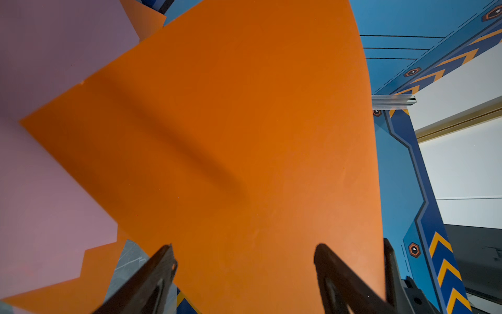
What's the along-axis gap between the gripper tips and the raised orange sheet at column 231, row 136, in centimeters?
about 7.4 centimeters

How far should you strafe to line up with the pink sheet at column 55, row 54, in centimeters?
left by 16.2 centimeters

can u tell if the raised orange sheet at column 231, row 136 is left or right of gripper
left

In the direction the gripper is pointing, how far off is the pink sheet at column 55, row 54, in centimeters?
about 10.7 centimeters

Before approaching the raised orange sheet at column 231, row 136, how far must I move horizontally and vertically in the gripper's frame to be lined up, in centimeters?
left by 1.2 centimeters / up by 3.4 centimeters

